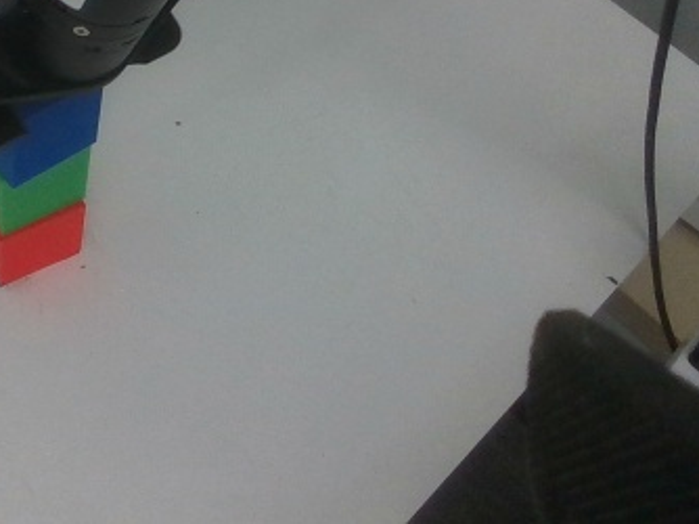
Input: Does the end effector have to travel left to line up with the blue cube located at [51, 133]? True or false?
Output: True
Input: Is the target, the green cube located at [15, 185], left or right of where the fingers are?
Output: Left
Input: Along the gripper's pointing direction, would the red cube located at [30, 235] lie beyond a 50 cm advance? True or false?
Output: False
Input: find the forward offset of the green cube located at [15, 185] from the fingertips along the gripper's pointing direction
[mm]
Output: 309 mm
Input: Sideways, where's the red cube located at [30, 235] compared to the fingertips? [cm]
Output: 10 cm to the left
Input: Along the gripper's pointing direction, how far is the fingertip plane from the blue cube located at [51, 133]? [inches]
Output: 12 in
